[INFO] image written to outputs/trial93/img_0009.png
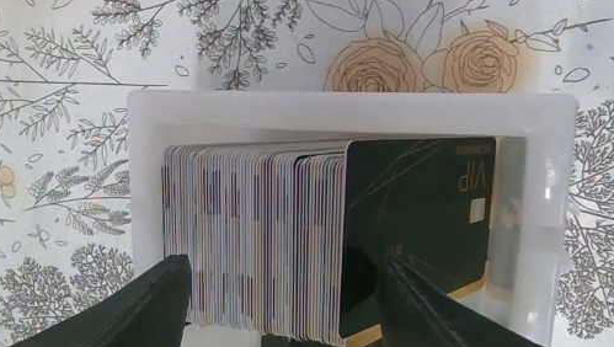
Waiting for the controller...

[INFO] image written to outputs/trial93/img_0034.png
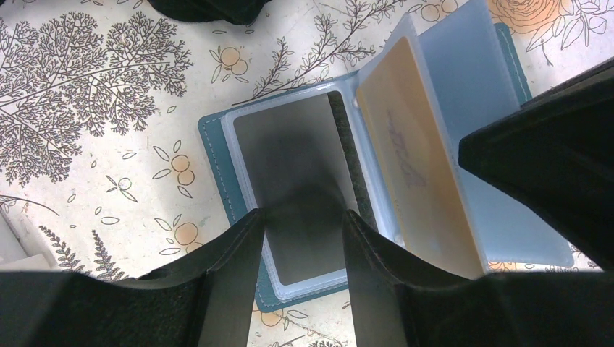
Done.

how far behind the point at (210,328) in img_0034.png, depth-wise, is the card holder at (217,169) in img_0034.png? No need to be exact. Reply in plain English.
The card holder at (217,169) in img_0034.png is farther by 9 cm.
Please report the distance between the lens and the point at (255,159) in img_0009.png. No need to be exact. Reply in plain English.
I'd estimate 14 cm.
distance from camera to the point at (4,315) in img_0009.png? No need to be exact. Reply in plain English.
I'd estimate 28 cm.
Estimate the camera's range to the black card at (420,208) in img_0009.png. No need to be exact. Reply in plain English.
15 cm, roughly.
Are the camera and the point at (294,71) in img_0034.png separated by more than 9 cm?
Yes
